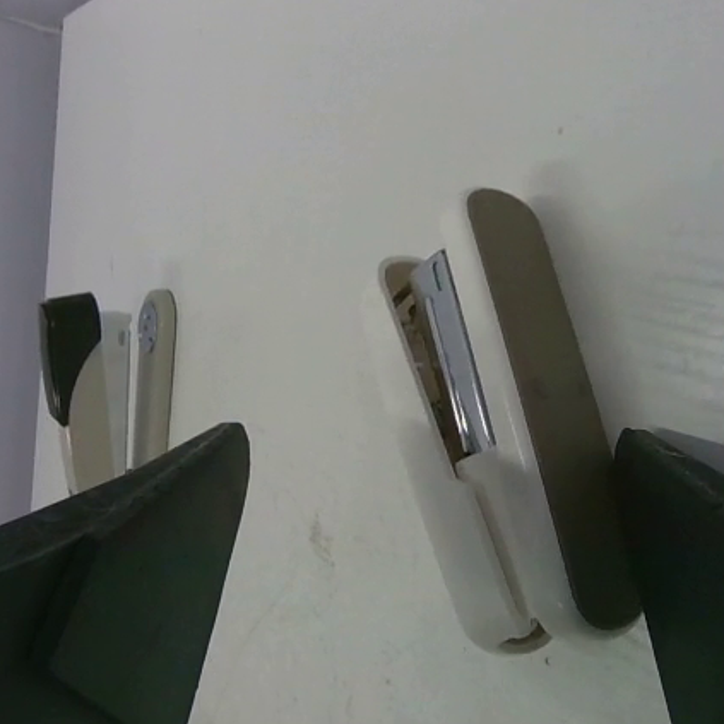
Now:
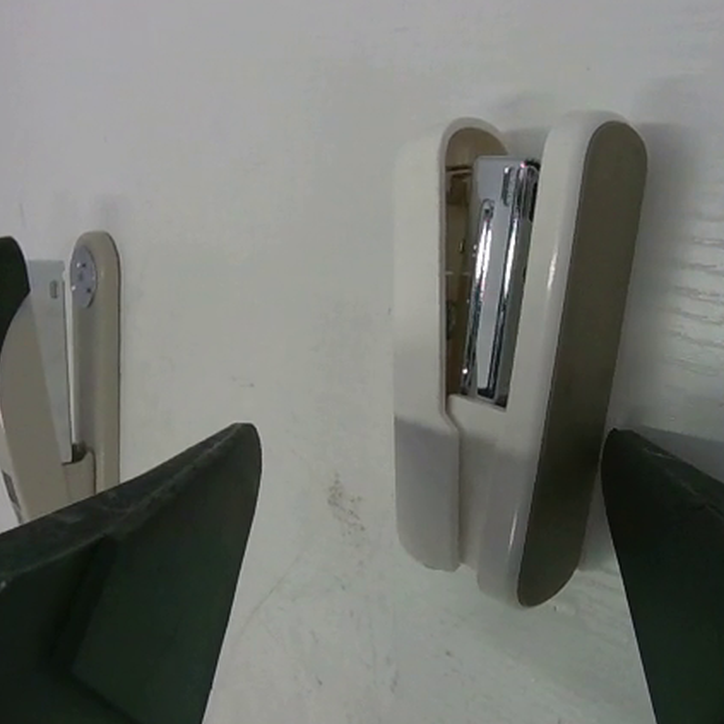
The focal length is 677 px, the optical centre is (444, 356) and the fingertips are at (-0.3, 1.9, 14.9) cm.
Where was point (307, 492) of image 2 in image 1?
[296, 528]
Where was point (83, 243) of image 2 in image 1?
[150, 299]
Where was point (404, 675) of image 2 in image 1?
[354, 698]
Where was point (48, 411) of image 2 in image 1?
[109, 441]
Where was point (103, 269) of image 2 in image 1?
[163, 321]
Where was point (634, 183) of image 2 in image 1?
[528, 229]
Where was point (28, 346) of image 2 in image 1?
[96, 384]
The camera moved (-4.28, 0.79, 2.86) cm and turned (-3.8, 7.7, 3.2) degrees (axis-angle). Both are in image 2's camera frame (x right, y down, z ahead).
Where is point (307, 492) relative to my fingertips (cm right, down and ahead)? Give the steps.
Match in image 1: (296, 528)
Lens distortion: small
Without the rotation = (296, 528) rotated by (3.8, -7.7, -3.2) degrees = (209, 497)
Parallax in x = 209 − 307 = -98 px
Pixels from centre = 209 − 444 = -235 px
Depth = (focal length × move right − pixels from centre × move ahead) ÷ parallax = (677 × (-4.28) − (-235) × 2.86) ÷ (-98) = (-2897.56 − (-672.1)) ÷ (-98) = -2225.46 ÷ (-98) = 22.7 cm
Right of the camera = (x − centre x) × depth ÷ focal length = (307 − 444) × 22.7 ÷ 677 = -4.6 cm
Down from the camera = (y − centre y) × depth ÷ focal length = (492 − 356) × 22.7 ÷ 677 = 4.6 cm
From the fingertips = (right, down, depth) − fingertips = (-4.6, 4.6, 22.7) − (-0.3, 1.9, 14.9) = (-4.3, 2.7, 7.8) cm
Between the fingers? no
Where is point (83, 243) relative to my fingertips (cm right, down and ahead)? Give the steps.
Match in image 1: (150, 299)
Lens distortion: small
Without the rotation = (150, 299) rotated by (3.8, -7.7, -3.2) degrees = (27, 268)
Parallax in x = 27 − 83 = -56 px
Pixels from centre = 27 − 444 = -417 px
Depth = (focal length × move right − pixels from centre × move ahead) ÷ parallax = (677 × (-4.28) − (-417) × 2.86) ÷ (-56) = (-2897.56 − (-1192.62)) ÷ (-56) = -1704.94 ÷ (-56) = 30.4 cm
Right of the camera ≈ -16.4 cm
Down from the camera ≈ -5.2 cm
From the fingertips = (right, down, depth) − fingertips = (-16.4, -5.2, 30.4) − (-0.3, 1.9, 14.9) = (-16.1, -7.1, 15.5) cm
Between the fingers? no
